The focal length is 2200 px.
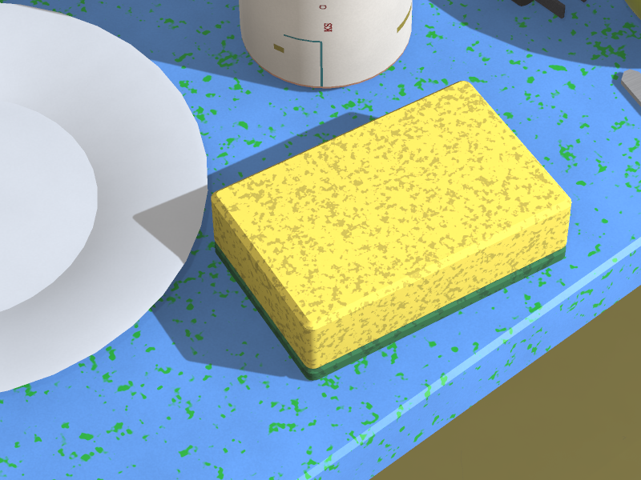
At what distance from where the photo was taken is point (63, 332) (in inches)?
29.44

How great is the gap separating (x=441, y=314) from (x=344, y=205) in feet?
0.167

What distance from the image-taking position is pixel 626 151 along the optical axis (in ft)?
2.663

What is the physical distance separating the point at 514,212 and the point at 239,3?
147 millimetres

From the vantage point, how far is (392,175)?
76.4cm

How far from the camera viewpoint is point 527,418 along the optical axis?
182.1 cm

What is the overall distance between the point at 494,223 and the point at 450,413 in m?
0.070

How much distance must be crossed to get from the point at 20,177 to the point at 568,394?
109.1cm

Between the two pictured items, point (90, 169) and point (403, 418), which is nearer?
point (403, 418)

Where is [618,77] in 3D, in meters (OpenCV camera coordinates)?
(0.113, -0.062, 0.835)

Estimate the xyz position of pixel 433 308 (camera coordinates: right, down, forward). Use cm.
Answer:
(3.9, 2.4, 75.6)

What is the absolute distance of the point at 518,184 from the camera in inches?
29.94

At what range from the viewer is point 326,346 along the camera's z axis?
0.736 m

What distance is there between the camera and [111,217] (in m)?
0.786

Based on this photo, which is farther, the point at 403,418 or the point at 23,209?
the point at 23,209

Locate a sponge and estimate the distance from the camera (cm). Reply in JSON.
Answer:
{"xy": [389, 228], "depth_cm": 74.9}

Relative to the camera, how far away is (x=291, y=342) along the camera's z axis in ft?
2.449
